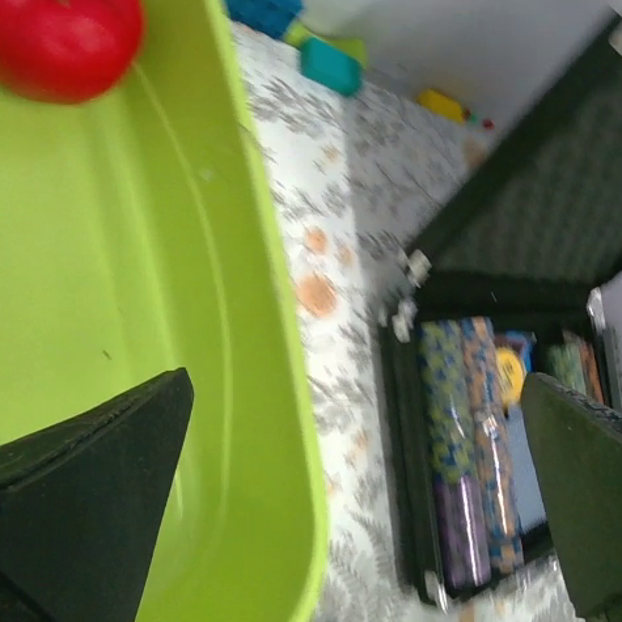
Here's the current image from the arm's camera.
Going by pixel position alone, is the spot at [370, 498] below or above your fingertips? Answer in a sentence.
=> In the shot, the spot at [370, 498] is below the fingertips.
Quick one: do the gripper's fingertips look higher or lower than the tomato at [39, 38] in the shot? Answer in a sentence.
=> In the shot, the gripper's fingertips appear lower than the tomato at [39, 38].
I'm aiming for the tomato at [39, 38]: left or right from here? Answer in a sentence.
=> Aligning the TCP with the tomato at [39, 38] requires a shift to the left.
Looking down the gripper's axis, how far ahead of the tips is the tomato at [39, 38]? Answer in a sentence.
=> For the fingertips to be even with the tomato at [39, 38], the arm must advance 0.137 m.
